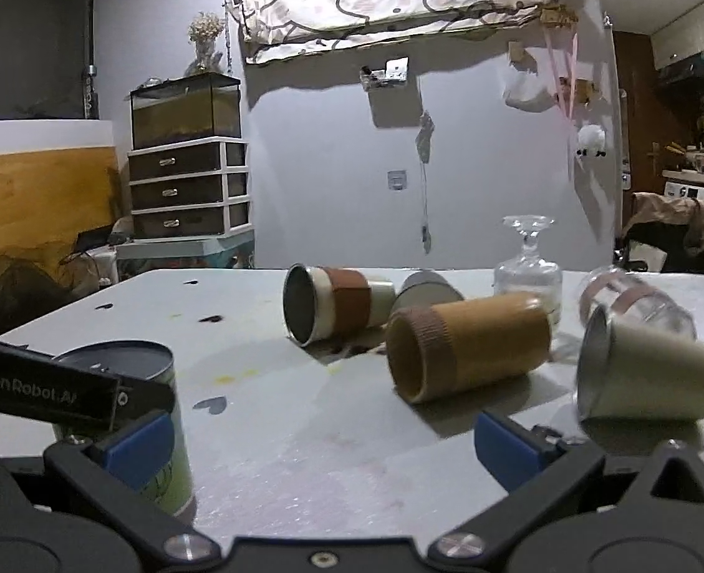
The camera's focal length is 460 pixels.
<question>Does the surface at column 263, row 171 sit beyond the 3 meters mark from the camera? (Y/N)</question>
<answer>N.</answer>
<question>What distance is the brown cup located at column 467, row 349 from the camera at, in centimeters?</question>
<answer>32</answer>
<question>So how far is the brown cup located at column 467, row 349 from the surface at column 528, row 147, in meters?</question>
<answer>1.07</answer>
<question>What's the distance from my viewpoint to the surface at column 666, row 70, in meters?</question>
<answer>2.44</answer>
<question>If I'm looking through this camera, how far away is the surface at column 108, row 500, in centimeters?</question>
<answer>6</answer>
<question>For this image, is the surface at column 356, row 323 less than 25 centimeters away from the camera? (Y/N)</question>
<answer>N.</answer>
